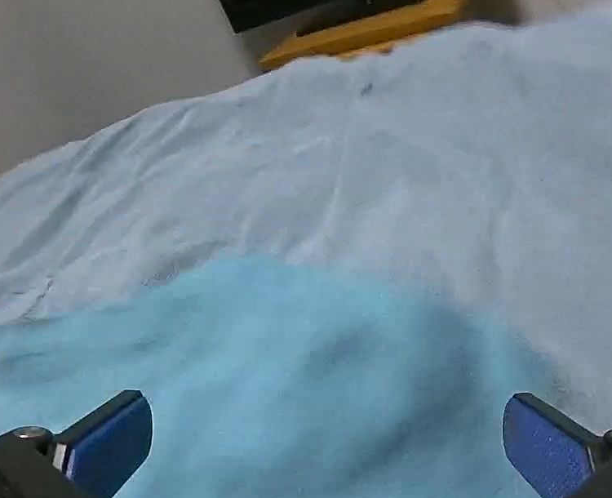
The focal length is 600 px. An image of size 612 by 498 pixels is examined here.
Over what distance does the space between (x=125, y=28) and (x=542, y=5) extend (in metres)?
1.333

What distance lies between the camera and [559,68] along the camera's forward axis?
20.87 inches

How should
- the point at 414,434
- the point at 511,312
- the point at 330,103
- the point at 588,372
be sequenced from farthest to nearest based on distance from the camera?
the point at 330,103 > the point at 511,312 > the point at 588,372 > the point at 414,434

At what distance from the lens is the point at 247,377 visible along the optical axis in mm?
270

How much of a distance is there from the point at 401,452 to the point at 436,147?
377 mm

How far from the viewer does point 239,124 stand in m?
0.775

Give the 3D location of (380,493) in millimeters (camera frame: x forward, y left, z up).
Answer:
(224, -29, -96)

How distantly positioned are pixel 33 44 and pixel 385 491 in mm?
2297

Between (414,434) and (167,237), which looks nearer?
(414,434)

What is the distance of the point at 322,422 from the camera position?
24.6cm

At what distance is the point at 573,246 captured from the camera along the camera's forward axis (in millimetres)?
371

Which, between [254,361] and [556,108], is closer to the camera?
[254,361]

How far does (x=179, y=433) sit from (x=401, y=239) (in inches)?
10.24

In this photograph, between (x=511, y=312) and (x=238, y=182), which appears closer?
(x=511, y=312)

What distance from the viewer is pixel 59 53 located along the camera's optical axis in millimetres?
2041

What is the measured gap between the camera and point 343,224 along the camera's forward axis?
1.723ft

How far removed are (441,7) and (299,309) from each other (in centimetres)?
127.5

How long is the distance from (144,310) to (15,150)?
6.912 feet

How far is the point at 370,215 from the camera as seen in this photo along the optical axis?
52.1 cm

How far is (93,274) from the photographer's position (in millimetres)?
618

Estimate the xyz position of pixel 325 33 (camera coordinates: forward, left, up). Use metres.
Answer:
(1.528, -0.049, 0.570)

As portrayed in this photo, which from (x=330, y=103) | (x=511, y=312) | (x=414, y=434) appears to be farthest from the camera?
(x=330, y=103)

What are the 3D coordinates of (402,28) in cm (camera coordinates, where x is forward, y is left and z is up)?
(137.2, -23.0, 52.7)
